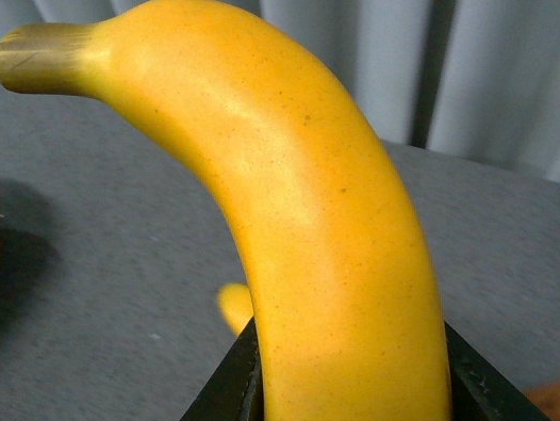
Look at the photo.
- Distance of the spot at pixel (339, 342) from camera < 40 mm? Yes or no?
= No
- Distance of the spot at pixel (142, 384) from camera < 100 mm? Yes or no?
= No
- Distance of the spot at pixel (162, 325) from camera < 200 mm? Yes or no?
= No
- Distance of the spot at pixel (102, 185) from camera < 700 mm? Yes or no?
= Yes
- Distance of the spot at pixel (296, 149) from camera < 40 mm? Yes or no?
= No
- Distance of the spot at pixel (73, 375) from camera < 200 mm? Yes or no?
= No
